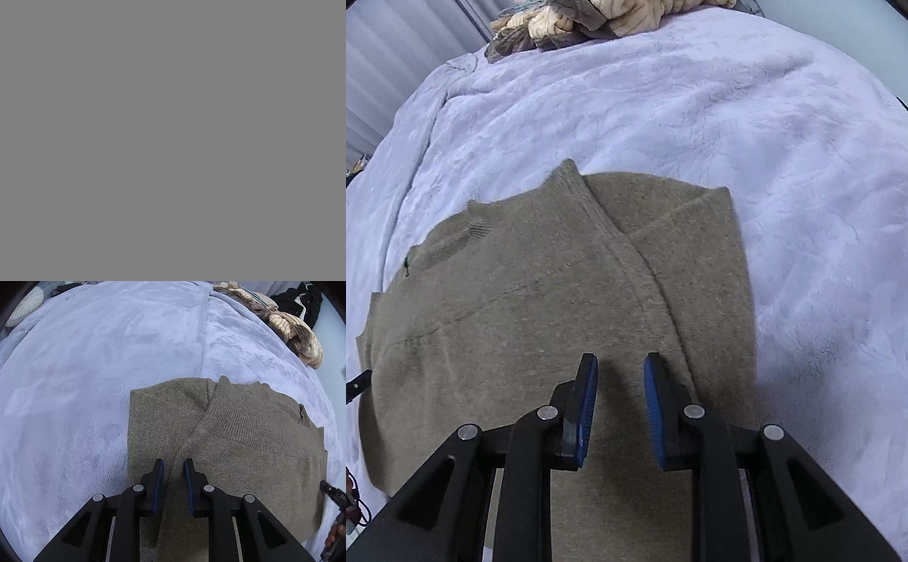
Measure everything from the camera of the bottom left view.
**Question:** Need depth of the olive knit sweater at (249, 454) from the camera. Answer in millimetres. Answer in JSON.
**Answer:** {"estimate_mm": 127}

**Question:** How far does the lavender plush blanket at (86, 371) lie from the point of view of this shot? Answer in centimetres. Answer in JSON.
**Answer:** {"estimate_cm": 13}

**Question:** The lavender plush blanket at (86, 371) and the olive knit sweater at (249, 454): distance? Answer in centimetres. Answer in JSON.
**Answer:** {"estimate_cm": 21}

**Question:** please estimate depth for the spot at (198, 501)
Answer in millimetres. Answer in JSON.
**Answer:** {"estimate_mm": 70}

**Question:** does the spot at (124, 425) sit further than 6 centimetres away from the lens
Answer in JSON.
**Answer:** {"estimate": true}

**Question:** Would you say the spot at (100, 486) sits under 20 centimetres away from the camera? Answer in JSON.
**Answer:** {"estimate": true}

